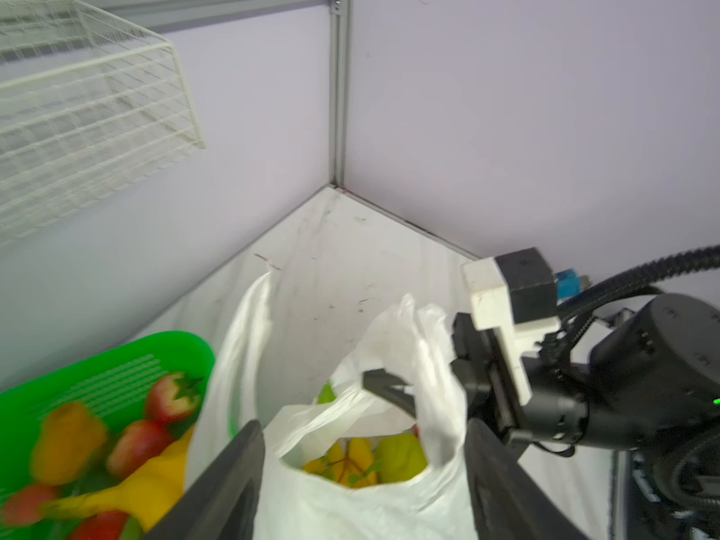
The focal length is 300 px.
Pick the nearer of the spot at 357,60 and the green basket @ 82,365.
green basket @ 82,365
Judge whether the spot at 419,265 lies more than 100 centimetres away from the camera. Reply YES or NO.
NO.
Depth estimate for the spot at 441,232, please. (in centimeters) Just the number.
75.8
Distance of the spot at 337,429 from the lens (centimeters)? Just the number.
24.0
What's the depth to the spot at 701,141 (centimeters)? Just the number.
42.1
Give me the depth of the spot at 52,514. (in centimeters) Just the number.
28.3
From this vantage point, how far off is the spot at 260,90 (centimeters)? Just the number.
52.6
